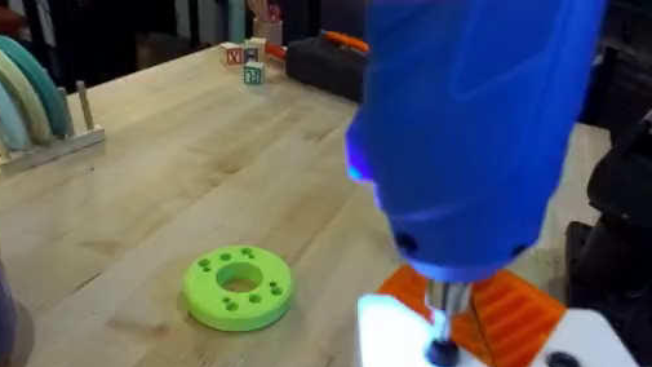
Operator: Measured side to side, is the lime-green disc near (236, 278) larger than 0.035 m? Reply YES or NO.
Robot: YES.
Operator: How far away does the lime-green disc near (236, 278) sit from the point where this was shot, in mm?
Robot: 407
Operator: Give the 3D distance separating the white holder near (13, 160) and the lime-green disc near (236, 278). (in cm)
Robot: 30
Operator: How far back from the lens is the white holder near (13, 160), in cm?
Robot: 50
